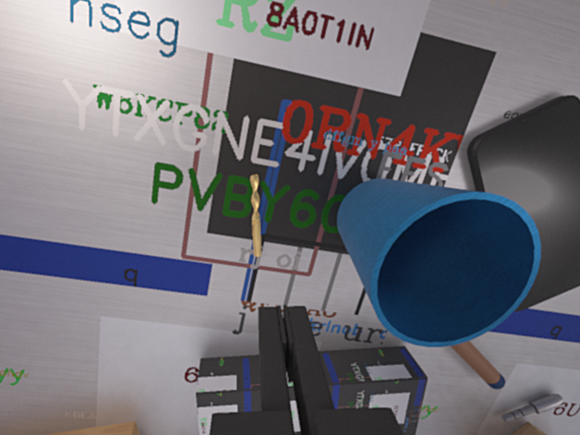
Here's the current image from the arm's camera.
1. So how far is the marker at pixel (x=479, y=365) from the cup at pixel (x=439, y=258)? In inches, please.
5.4 inches
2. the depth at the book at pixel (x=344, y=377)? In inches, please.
9.5 inches
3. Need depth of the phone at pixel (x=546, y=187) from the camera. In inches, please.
9.4 inches
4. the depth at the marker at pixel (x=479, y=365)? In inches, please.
11.0 inches
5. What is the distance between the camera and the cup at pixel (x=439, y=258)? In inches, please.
8.1 inches
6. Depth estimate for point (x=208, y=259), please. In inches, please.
8.7 inches
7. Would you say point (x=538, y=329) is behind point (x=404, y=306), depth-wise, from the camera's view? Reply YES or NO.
YES
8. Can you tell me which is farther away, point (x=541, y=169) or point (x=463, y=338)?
point (x=541, y=169)
